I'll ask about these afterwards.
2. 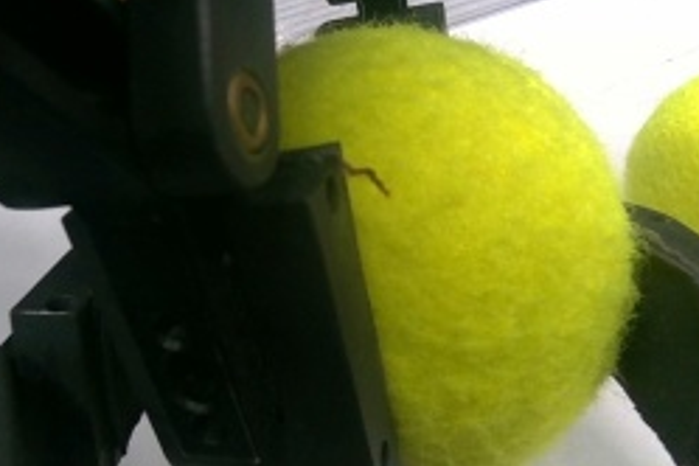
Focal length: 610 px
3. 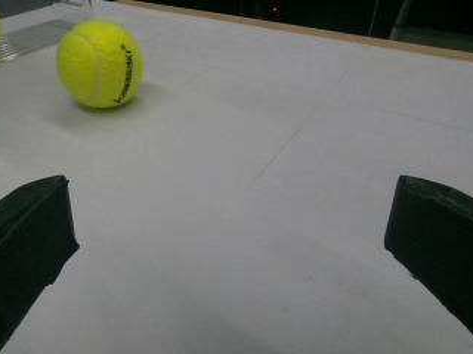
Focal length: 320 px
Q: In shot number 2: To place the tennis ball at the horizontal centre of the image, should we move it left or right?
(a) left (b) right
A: (a)
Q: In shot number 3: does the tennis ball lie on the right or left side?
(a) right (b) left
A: (b)
